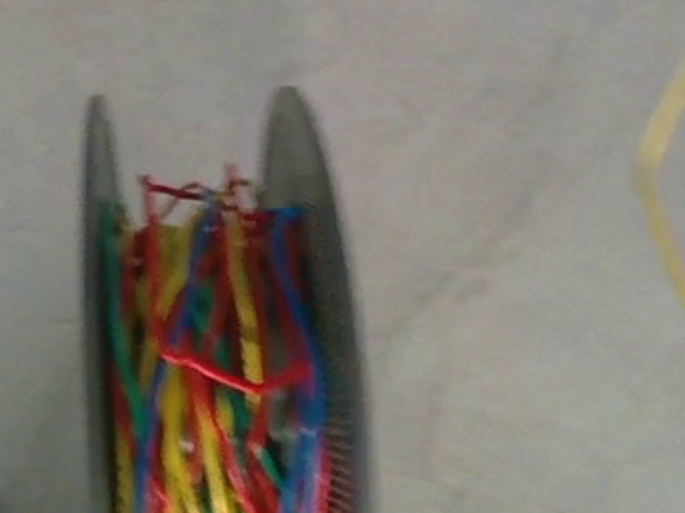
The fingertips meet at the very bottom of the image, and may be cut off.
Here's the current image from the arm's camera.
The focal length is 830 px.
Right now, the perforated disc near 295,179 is 178 mm from the gripper tips.
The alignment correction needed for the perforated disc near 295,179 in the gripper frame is 2 mm to the left and 46 mm down.
